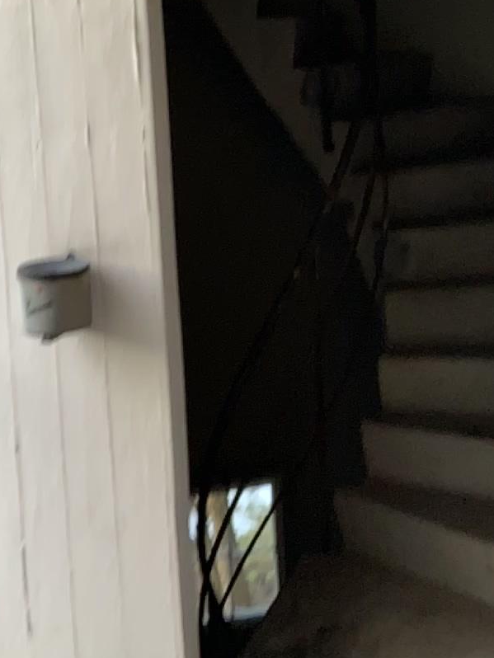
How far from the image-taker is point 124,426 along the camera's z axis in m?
3.07

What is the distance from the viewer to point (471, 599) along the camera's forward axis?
152 inches

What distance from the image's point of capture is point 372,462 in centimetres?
429

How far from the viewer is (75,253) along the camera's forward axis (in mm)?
2993

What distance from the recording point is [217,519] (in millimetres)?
3402

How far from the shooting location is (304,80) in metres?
4.53
